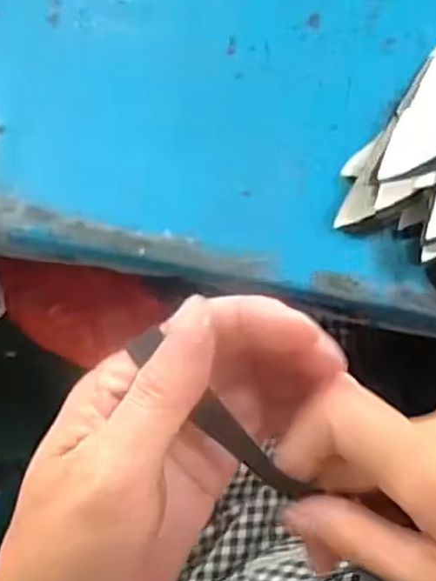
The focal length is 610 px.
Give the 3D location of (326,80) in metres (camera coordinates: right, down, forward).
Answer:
(0.067, -0.121, 0.381)

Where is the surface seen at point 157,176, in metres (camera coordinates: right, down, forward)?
(-0.032, -0.062, 0.375)

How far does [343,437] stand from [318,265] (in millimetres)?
181

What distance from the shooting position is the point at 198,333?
18.1cm

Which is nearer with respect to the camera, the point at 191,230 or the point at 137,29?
the point at 191,230

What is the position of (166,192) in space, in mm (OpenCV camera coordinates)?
(-27, -53, 371)

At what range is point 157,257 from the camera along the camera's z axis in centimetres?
36.0

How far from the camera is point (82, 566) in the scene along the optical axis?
17.5 centimetres

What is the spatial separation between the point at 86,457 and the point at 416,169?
0.709 ft

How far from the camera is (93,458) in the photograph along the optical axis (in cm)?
17.7

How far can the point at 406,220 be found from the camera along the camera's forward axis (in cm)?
33.4

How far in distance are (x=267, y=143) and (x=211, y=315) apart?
0.702 feet

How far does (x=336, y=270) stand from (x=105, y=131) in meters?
0.16

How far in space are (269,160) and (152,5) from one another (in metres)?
0.12

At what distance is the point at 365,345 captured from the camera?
0.45m

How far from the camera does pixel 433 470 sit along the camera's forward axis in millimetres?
165

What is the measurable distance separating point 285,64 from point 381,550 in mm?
297

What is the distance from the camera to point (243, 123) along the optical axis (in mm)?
380

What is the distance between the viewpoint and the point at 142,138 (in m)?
0.38
